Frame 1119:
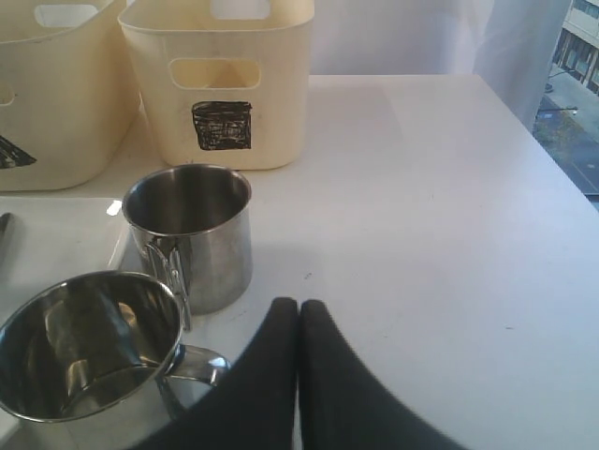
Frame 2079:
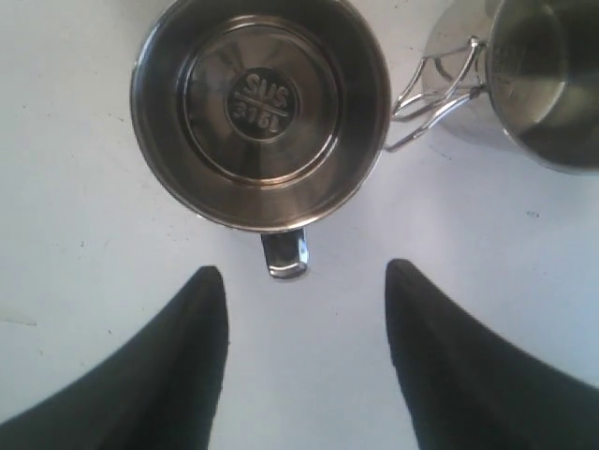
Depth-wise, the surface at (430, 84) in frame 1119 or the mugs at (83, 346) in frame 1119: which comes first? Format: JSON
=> {"answer": "mugs at (83, 346) in frame 1119"}
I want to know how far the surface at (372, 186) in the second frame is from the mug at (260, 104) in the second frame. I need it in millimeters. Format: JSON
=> {"answer_mm": 70}
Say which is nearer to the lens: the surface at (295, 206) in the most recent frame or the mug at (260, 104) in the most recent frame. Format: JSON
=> {"answer": "surface at (295, 206) in the most recent frame"}
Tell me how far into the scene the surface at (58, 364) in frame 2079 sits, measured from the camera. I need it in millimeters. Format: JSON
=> {"answer_mm": 235}
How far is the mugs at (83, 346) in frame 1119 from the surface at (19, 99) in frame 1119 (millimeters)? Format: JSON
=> {"answer_mm": 268}
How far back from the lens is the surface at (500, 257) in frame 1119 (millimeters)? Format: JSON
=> {"answer_mm": 396}
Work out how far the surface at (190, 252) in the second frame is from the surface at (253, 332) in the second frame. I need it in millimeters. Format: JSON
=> {"answer_mm": 54}
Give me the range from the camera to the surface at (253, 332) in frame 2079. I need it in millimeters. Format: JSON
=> {"answer_mm": 244}
